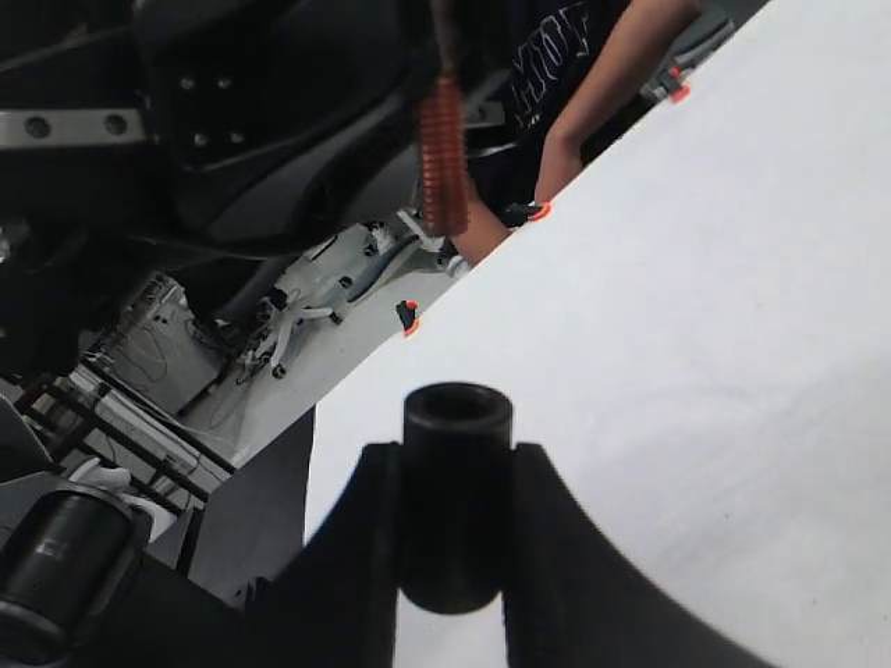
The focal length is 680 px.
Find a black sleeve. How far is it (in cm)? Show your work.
Location: (457, 557)
Opposite edges: (449, 614), (459, 384)
Span in the image = √((459 − 449)² + (614 − 384)²) = 230 px
Actual span ≈ 3.6 cm
Distance = focal length × actual span ÷ span in the image = 680 × 3.6 ÷ 230 = 10.6 cm
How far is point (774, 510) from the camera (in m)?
0.283
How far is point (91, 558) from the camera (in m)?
0.436
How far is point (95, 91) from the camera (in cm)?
14.5
